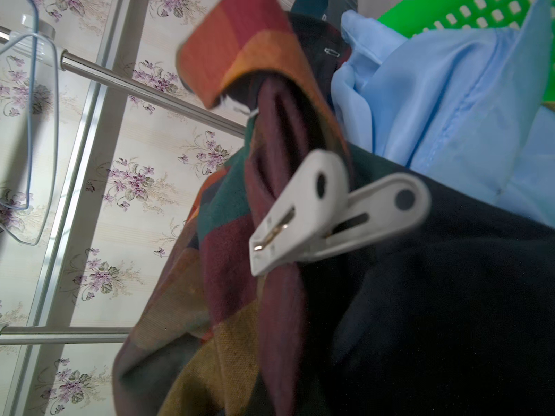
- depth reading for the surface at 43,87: 0.51 m
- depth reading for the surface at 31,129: 0.51 m
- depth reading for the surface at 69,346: 0.53 m
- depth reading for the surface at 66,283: 0.53 m
